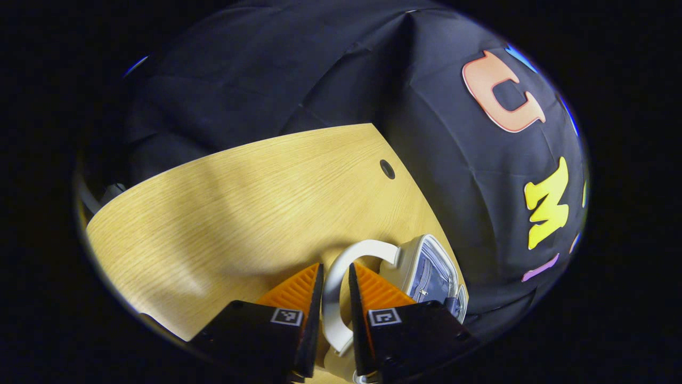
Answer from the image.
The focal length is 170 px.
Between the spot at pixel (410, 107) and the spot at pixel (301, 190), the one that lies farther from the camera is the spot at pixel (410, 107).
The Euclidean distance from the spot at pixel (410, 107) to the spot at pixel (328, 134) measures 0.296 meters.
The estimated depth of the spot at pixel (300, 292) from the camera is 0.086 meters.
The spot at pixel (473, 156) lies at roughly 0.350 meters from the camera.
The spot at pixel (219, 101) sits 0.331 meters from the camera.
Along the camera's viewing axis, the spot at pixel (257, 240) is 0.116 meters out.
The distance from the camera to the spot at pixel (328, 134) comes out to 0.244 meters.
In the real scene, the spot at pixel (300, 292) and the spot at pixel (301, 190) are separated by 0.110 meters, point to point.
